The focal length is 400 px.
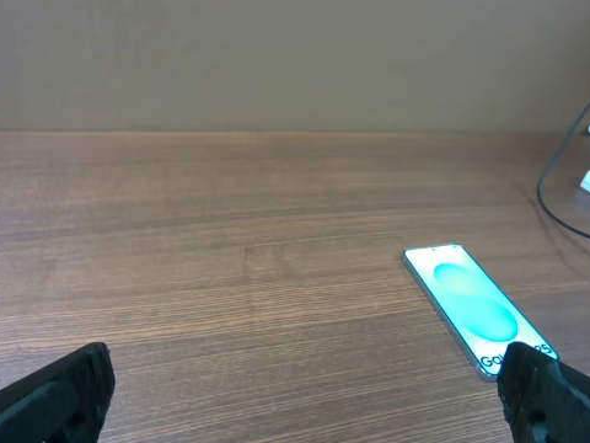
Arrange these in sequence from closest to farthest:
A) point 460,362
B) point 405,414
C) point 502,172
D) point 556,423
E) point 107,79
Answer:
point 556,423
point 405,414
point 460,362
point 107,79
point 502,172

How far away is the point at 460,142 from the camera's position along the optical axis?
661 millimetres

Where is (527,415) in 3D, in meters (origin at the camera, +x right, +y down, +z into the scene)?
(0.050, 0.041, 0.082)

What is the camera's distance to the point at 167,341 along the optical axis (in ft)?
0.96

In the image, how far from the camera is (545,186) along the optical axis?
21.89 inches

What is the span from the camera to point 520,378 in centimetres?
8.5

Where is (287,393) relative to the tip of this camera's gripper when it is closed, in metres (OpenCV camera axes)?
(-0.008, 0.081, 0.171)

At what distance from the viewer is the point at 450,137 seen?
673 millimetres

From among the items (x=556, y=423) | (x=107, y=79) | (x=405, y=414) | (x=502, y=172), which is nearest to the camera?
(x=556, y=423)

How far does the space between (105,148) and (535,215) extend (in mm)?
559

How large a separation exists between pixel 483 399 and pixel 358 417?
93mm

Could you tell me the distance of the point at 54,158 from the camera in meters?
0.50

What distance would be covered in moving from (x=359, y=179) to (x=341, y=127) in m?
0.16

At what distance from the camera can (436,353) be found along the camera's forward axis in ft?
0.99

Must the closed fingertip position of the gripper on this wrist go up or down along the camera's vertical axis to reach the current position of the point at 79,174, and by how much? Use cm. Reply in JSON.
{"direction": "up", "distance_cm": 8.9}

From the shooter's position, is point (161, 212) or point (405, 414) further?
point (161, 212)

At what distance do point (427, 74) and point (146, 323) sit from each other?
1.818 ft

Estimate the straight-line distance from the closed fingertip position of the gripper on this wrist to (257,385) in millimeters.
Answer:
191

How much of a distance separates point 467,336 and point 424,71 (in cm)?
46.1

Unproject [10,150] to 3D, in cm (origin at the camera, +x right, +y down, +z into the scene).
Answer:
(-35.1, -8.7, 50.1)

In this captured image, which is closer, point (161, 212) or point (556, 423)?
point (556, 423)

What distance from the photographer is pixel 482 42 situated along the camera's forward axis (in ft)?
2.02

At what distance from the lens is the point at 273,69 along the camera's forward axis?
22.69 inches

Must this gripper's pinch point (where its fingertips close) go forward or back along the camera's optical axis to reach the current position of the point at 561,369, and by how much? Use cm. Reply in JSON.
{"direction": "back", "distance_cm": 2.1}

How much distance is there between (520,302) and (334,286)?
0.564ft

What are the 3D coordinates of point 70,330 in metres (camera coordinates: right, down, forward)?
(-0.163, 0.079, 0.293)

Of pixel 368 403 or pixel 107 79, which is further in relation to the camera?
pixel 107 79
